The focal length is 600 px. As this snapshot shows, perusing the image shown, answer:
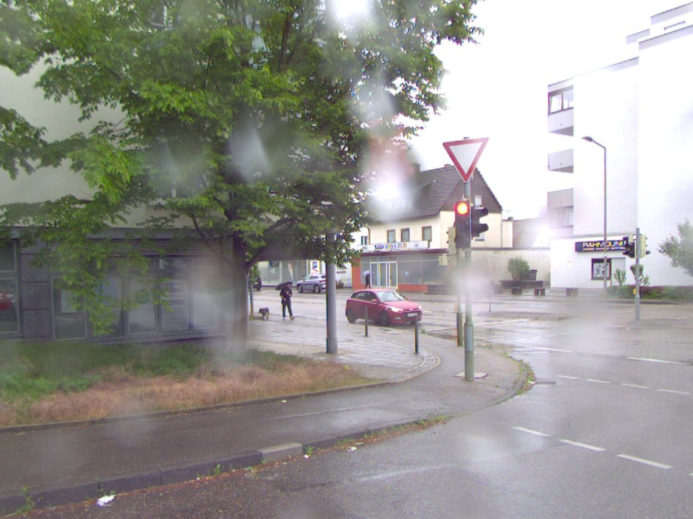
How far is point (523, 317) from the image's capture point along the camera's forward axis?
24.7 m

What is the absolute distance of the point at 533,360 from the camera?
46.0 ft

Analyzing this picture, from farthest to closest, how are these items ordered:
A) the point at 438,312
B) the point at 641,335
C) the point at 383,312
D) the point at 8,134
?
the point at 438,312, the point at 383,312, the point at 641,335, the point at 8,134

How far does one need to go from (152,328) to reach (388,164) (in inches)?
230

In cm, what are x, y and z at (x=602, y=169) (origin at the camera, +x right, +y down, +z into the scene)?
(1737, -583, 4281)

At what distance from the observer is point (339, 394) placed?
835 cm

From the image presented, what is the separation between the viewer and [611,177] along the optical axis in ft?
139

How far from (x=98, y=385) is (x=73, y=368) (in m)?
1.15

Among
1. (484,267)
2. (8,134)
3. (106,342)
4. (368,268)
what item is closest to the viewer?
(8,134)

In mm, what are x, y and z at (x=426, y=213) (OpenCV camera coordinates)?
(6807, -3727, 52460)

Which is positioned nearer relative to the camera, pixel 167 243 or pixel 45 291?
pixel 167 243

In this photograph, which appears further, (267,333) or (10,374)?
(267,333)

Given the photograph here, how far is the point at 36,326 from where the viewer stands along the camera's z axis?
10828 mm

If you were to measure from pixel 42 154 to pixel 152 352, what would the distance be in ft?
11.9

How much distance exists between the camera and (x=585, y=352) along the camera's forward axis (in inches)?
590

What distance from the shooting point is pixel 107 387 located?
692cm

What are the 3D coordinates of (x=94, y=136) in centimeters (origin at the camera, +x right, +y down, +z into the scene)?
(-290, -136, 677)

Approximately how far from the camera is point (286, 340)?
16.8 m

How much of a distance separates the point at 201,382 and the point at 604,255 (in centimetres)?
4048

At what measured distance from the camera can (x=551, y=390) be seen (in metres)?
10.2

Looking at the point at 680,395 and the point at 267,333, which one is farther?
the point at 267,333

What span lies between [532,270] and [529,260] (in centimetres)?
95

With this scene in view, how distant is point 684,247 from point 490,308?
11.9 metres
